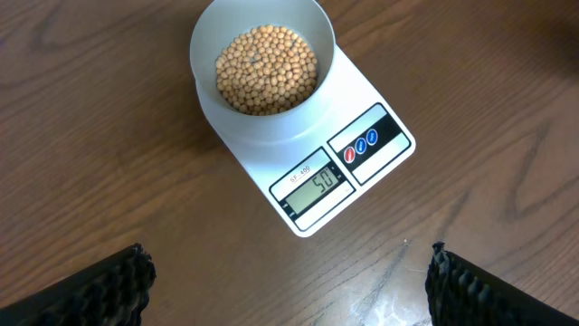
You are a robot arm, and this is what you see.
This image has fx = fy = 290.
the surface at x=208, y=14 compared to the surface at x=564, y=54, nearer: surface at x=208, y=14
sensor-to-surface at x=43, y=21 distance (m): 0.34
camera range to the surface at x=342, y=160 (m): 0.29
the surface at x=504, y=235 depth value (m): 0.29
